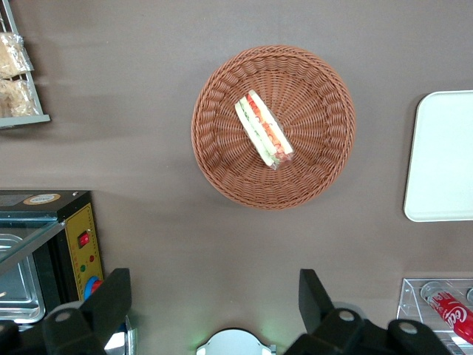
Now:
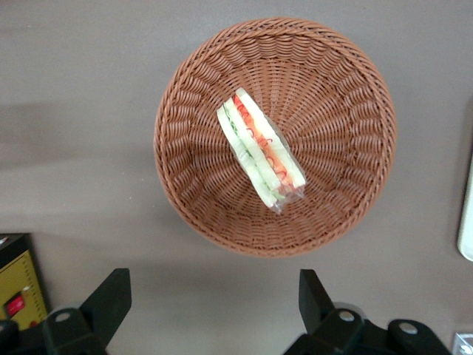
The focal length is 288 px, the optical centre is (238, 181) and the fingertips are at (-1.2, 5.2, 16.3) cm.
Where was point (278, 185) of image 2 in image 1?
[275, 152]
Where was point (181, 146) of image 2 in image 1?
[208, 128]
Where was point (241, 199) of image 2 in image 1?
[248, 169]
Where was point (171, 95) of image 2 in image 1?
[205, 92]
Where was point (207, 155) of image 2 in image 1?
[225, 136]
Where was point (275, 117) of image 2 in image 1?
[274, 110]
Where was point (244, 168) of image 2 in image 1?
[253, 142]
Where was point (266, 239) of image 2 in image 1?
[265, 197]
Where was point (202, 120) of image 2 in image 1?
[223, 111]
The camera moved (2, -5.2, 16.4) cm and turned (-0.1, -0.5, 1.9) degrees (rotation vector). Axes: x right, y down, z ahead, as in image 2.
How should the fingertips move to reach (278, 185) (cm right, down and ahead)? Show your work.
Same point in image 1: (275, 152)
Lens distortion: small
Corrected for the turn = (275, 152) rotated by (0.1, 0.5, -1.9) degrees = (277, 150)
Parallax in y = 150 − 185 = -35 px
Pixels from centre = 150 − 181 = -31 px
Depth = (focal length × move down − pixels from centre × move ahead) / parallax = (288 × (-5.2) − (-31) × 16.4) / (-35) = (-1497.6 − (-508.4)) / (-35) = -989.2 / (-35) = 28.3 cm
Right of the camera = (x − centre x) × depth / focal length = (278 − 238) × 28.3 / 288 = 3.9 cm
Down from the camera = (y − centre y) × depth / focal length = (185 − 181) × 28.3 / 288 = 0.4 cm
Offset = (right, down, depth) − fingertips = (3.9, 0.4, 28.3) − (-1.2, 5.2, 16.3) = (5.1, -4.8, 12.0) cm
Between the fingers? no
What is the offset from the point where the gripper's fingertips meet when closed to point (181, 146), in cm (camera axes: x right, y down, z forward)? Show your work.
Same point in image 1: (208, 128)
Lens distortion: small
Corrected for the turn = (208, 128) rotated by (0.1, 0.5, -1.9) degrees = (209, 129)
Parallax in x = 209 − 181 = 28 px
Pixels from centre = 209 − 238 = -29 px
Depth = (focal length × move right − pixels from centre × move ahead) / parallax = (288 × 2 − (-29) × 16.4) / 28 = (576 − (-475.6)) / 28 = 1051.6 / 28 = 37.6 cm
Right of the camera = (x − centre x) × depth / focal length = (181 − 238) × 37.6 / 288 = -7.4 cm
Down from the camera = (y − centre y) × depth / focal length = (146 − 181) × 37.6 / 288 = -4.6 cm
Offset = (right, down, depth) − fingertips = (-7.4, -4.6, 37.6) − (-1.2, 5.2, 16.3) = (-6.2, -9.8, 21.3) cm
Between the fingers? no
